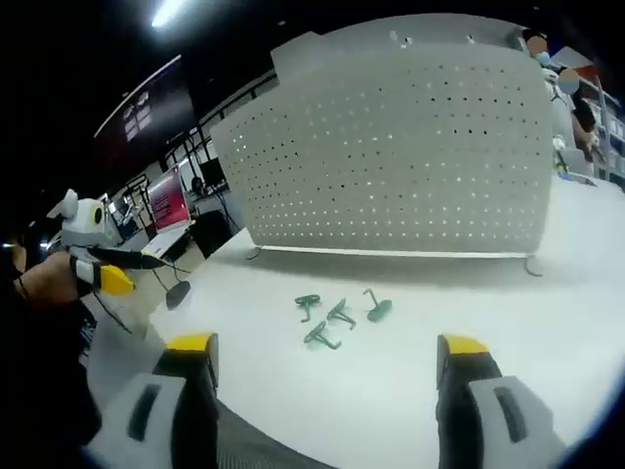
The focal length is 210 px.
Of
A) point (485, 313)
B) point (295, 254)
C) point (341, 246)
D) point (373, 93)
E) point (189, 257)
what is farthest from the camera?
point (189, 257)

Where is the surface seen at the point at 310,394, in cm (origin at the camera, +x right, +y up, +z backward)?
(-1.8, -19.3, -20.5)

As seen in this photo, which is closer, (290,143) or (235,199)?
(290,143)

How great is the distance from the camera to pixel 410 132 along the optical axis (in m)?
0.264

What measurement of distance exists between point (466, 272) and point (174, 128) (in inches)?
35.96

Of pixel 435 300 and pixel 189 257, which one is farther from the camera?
pixel 189 257

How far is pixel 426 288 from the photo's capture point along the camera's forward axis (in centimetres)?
30.4

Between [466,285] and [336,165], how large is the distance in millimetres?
306

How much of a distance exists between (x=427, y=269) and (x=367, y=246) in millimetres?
132

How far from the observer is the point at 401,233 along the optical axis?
0.368 metres

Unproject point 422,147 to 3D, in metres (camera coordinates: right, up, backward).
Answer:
(0.150, 0.142, -0.269)

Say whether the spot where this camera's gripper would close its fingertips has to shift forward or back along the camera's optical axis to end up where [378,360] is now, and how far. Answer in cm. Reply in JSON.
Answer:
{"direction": "forward", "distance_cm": 9.9}

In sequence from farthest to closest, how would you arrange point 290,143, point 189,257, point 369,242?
point 189,257
point 369,242
point 290,143

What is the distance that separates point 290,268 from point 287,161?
0.768 feet

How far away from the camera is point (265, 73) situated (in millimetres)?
2857

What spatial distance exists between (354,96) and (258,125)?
0.685 ft

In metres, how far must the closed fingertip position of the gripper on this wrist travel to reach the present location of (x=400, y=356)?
0.158

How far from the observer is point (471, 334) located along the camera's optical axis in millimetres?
204

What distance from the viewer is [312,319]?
320 mm

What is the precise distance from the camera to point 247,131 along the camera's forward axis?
15.04 inches

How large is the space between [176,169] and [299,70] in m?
2.623

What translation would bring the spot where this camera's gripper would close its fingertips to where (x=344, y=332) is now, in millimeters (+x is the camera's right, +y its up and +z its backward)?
(17, -81, -154)

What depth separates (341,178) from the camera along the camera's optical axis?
14.19 inches

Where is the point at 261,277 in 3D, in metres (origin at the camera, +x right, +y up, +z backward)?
(-0.149, -0.087, -0.462)

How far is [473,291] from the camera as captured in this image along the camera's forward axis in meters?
0.262

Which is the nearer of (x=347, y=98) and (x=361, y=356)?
(x=361, y=356)

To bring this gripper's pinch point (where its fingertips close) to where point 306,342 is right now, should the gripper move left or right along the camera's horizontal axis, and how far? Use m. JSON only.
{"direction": "left", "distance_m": 0.039}
